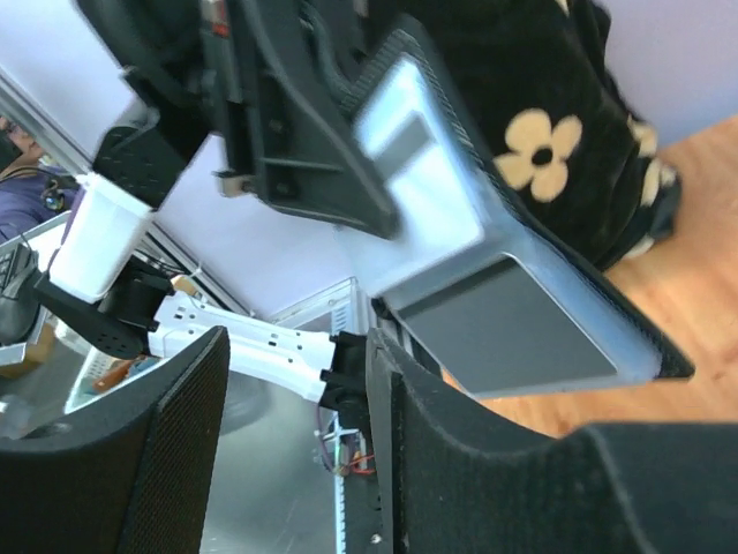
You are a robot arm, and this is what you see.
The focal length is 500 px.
how far away is the spot at x=287, y=502 from the camera in this shot
Roughly is fine. Write numbers in words. sixty-three centimetres
how far away is the spot at x=182, y=386 from the camera in this shot
Roughly is fine. Write numbers in words. nine centimetres
how far away is the spot at x=467, y=367 from the camera in this shot
Roughly is fine. Write numbers in words. twenty-two centimetres
how far away is the spot at x=50, y=226 from the camera in this shot
Roughly is fine. Write numbers in words. sixty-two centimetres
how far away is the spot at x=404, y=447 from the camera in this shot
Roughly is fine. Write numbers in words. nine centimetres
how far away is the spot at x=676, y=335 from the camera in this shot
Roughly is fine. Write numbers in words. fifty-three centimetres
Need depth of the spot at x=452, y=461 from the camera. Roughly is fine. Write numbers in words. six centimetres
Straight-line distance, the spot at x=676, y=335 to the spot at x=452, y=461? Roughly is fine. Write numbers in words. fifty-six centimetres
